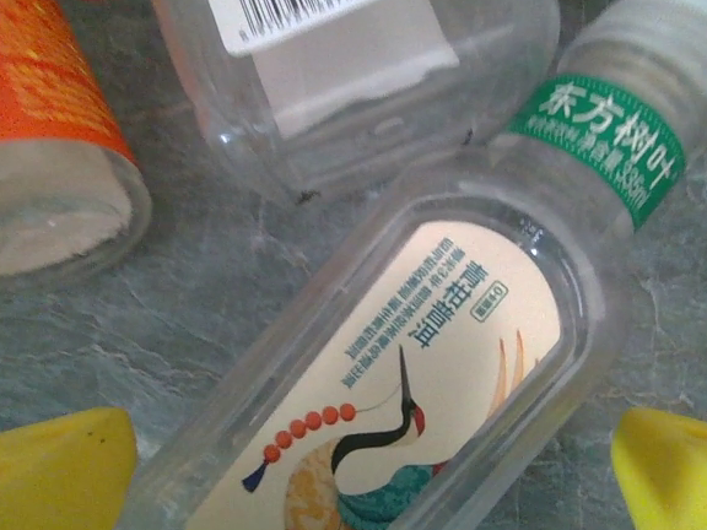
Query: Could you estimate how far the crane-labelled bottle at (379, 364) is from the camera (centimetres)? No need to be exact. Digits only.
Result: 8
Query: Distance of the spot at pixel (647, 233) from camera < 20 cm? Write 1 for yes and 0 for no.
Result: 1
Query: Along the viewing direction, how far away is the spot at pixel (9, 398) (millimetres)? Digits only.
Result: 154
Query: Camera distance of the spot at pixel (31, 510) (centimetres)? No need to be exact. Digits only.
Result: 7
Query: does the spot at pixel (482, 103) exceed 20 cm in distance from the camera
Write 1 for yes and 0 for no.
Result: 0
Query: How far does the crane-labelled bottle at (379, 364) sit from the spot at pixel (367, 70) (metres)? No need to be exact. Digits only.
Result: 0.06
